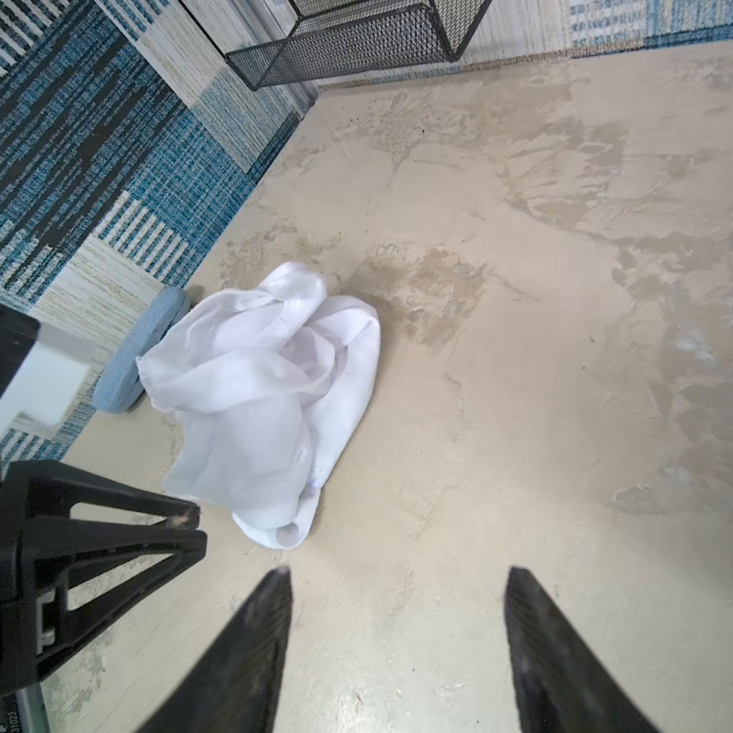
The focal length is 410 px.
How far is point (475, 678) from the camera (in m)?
0.21
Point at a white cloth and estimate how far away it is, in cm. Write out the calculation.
Pixel: (262, 393)
Opposite edges: (154, 345), (351, 436)
Span in the image = √((351 - 154)² + (436 - 345)²) = 217 px
True span ≈ 15.3 cm
Depth = focal length · true span / span in the image = 410 · 15.3 / 217 = 28.9 cm
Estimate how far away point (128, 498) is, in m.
0.22
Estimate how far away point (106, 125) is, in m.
0.52
